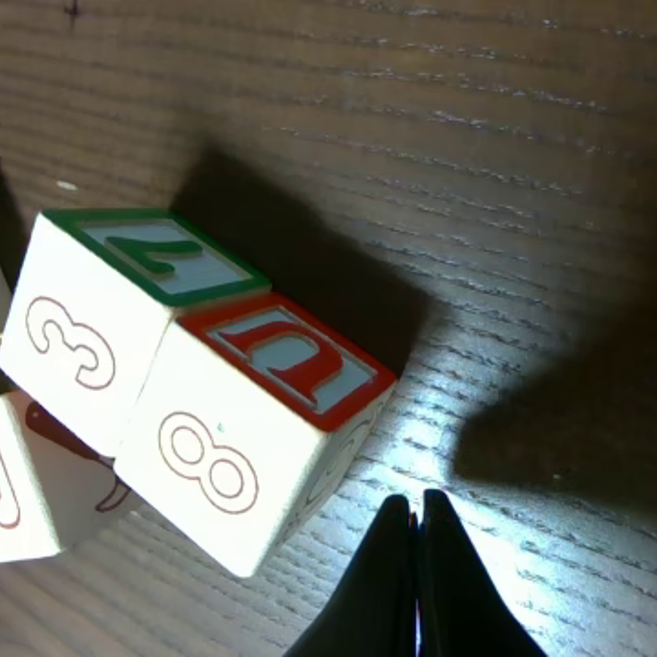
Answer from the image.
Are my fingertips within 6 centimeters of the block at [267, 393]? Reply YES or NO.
YES
